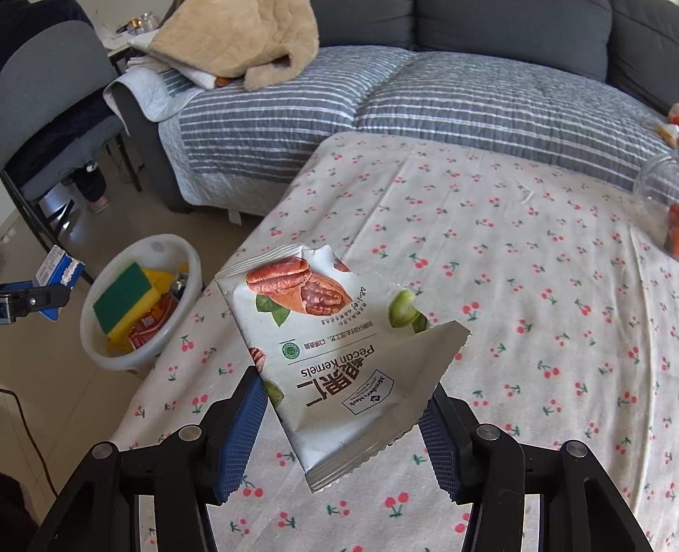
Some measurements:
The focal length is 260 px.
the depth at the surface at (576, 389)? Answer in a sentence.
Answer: The surface at (576, 389) appears at a camera distance of 14.9 cm.
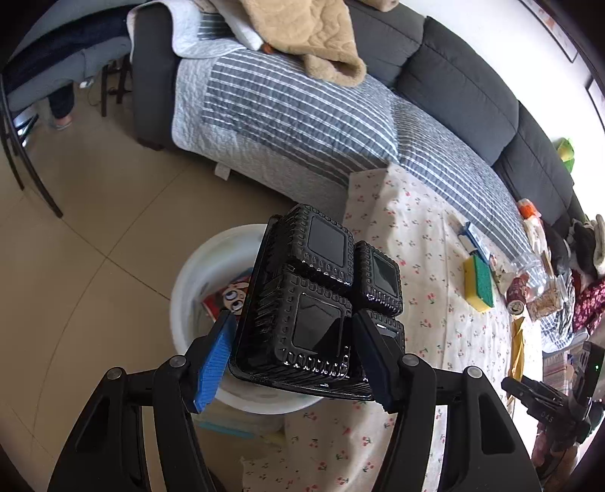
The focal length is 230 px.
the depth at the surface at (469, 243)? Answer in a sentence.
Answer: The surface at (469, 243) appears at a camera distance of 35.5 cm.
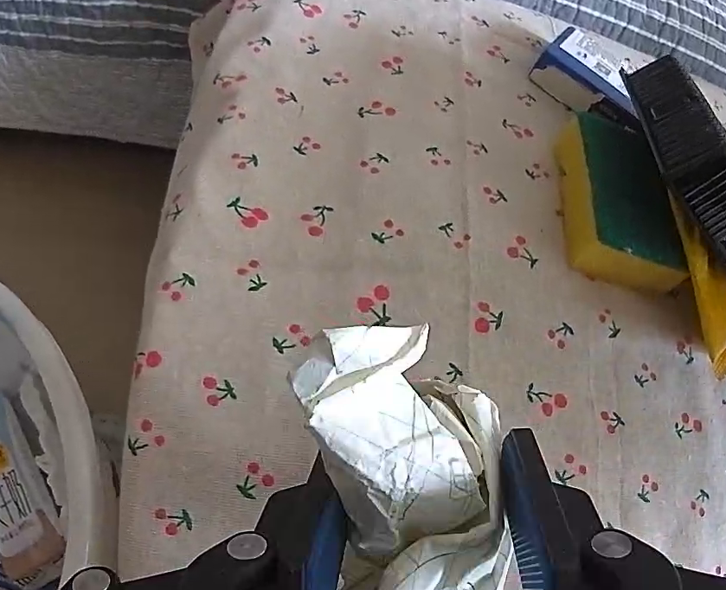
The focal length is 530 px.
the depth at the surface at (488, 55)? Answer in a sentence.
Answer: The surface at (488, 55) appears at a camera distance of 29.9 cm.
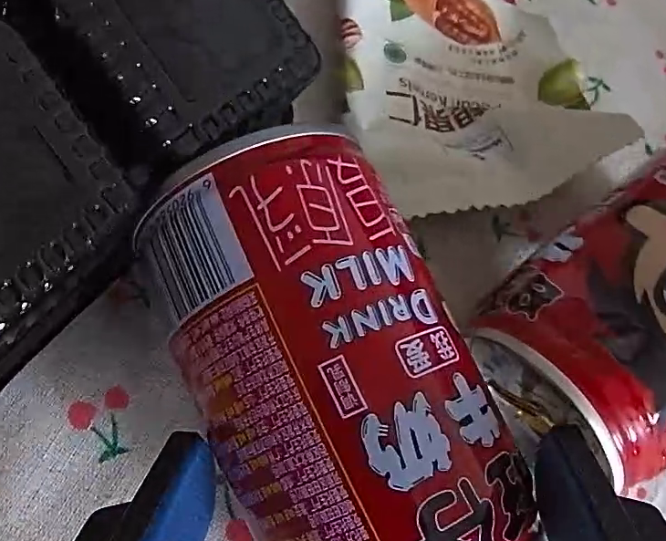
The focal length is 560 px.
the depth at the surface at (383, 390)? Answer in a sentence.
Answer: The surface at (383, 390) appears at a camera distance of 9.5 cm.
